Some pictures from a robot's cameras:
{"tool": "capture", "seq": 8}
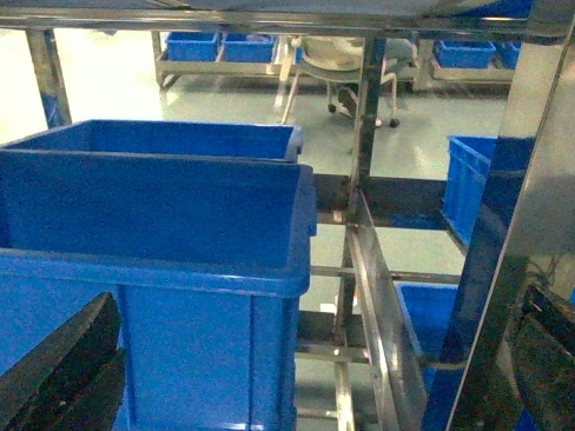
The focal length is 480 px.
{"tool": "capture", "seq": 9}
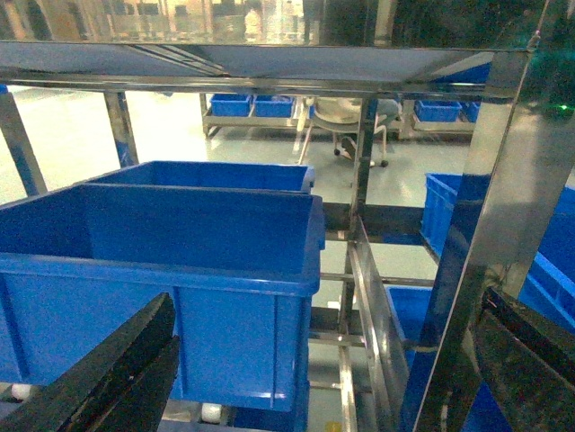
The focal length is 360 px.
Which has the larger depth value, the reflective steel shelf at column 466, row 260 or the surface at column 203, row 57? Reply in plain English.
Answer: From the camera's viewpoint, the farther of the reflective steel shelf at column 466, row 260 and the surface at column 203, row 57 is the surface at column 203, row 57.
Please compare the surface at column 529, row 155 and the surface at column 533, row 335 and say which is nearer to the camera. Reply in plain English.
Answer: The surface at column 529, row 155 and the surface at column 533, row 335 differ in depth, and the closer of them is the surface at column 533, row 335.
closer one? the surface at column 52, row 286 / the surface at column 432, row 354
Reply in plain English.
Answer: Looking at the surface at column 52, row 286 and the surface at column 432, row 354, what sits nearer the lens is the surface at column 432, row 354.
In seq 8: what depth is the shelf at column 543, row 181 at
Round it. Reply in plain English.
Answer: The range from the camera to the shelf at column 543, row 181 is 8 inches.
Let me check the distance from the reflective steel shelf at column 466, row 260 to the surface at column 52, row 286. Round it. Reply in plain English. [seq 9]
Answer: The segment joining the reflective steel shelf at column 466, row 260 and the surface at column 52, row 286 has a length of 15 inches.
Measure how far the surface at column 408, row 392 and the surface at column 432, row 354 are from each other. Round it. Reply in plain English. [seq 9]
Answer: The vector from the surface at column 408, row 392 to the surface at column 432, row 354 has a length of 3 inches.
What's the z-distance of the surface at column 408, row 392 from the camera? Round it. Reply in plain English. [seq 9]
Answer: The distance between the lens and the surface at column 408, row 392 is 12 inches.
